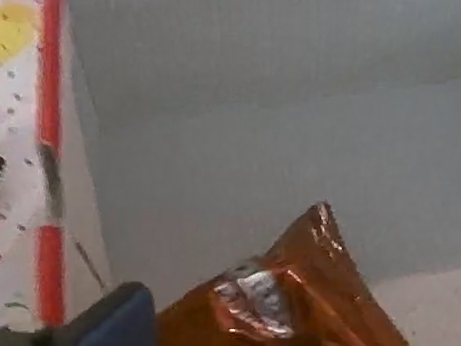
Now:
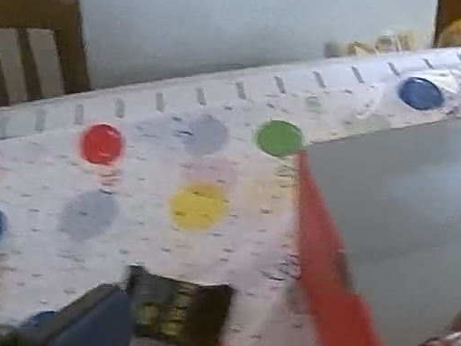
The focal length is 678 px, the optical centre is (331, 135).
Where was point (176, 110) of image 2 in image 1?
out of view
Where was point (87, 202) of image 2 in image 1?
out of view
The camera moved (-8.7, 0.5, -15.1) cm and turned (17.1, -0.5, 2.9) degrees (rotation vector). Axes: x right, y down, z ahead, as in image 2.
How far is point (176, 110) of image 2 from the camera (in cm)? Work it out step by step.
Same point in image 1: out of view, so can't triangulate
Depth ≈ 60.6 cm
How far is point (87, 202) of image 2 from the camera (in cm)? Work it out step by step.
Same point in image 1: out of view, so can't triangulate
Depth ≈ 50.9 cm
